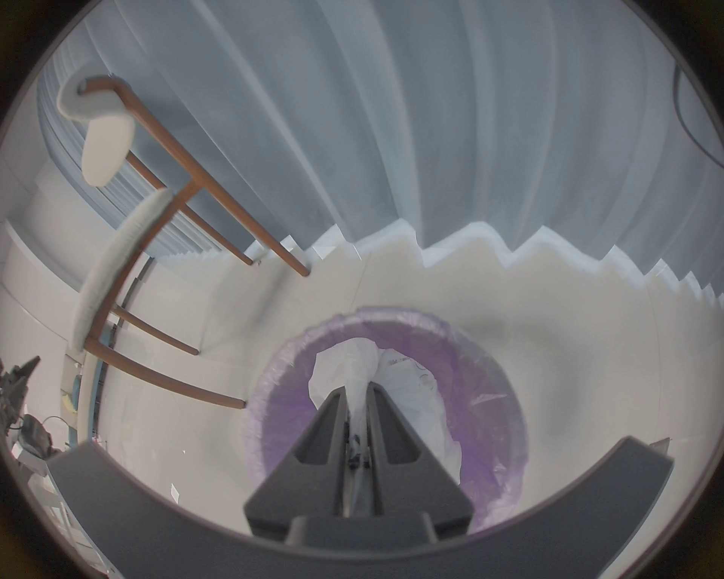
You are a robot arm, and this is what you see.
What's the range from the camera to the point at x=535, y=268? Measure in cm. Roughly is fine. 35 cm.
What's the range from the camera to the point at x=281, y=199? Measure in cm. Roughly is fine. 47 cm.
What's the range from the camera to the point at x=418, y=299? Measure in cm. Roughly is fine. 43 cm.
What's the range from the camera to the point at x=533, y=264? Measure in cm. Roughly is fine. 35 cm.
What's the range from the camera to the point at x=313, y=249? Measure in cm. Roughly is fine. 65 cm.
